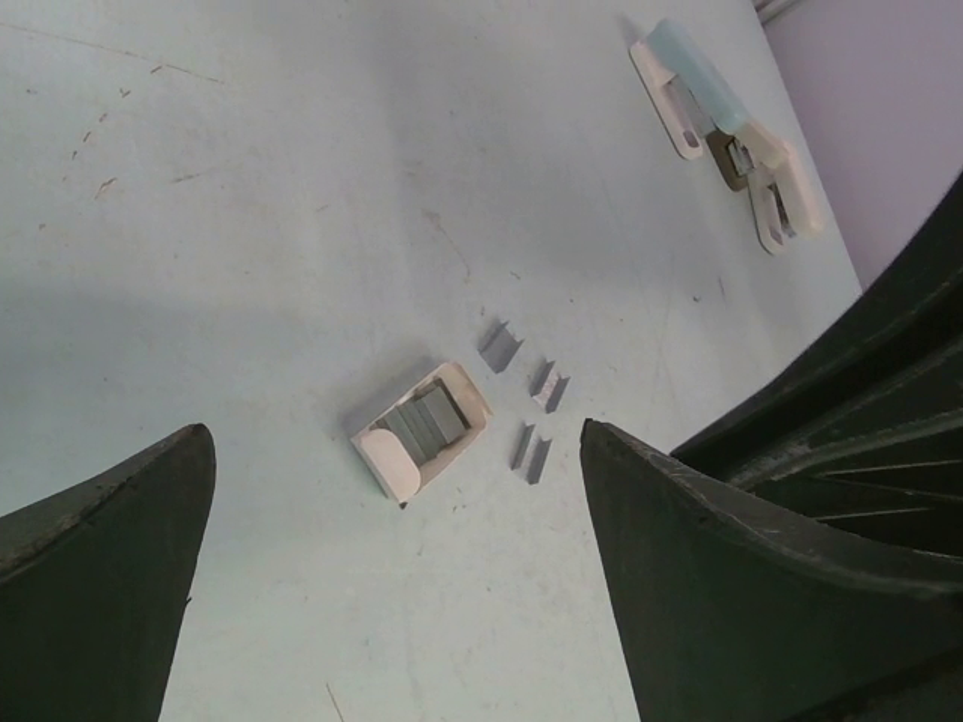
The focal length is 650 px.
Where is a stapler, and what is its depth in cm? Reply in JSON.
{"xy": [757, 158], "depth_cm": 54.9}
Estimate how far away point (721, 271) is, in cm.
49.5
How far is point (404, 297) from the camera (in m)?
0.291
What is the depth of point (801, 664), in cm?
6.8
